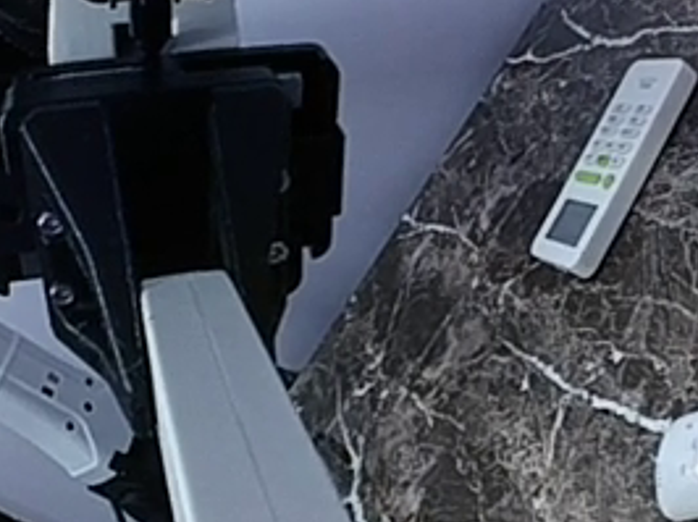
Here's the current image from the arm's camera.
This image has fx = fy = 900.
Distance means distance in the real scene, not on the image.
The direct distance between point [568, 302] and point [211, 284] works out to 34.9 centimeters.
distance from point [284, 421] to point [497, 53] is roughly 71.1 centimeters
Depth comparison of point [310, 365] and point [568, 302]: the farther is point [310, 365].
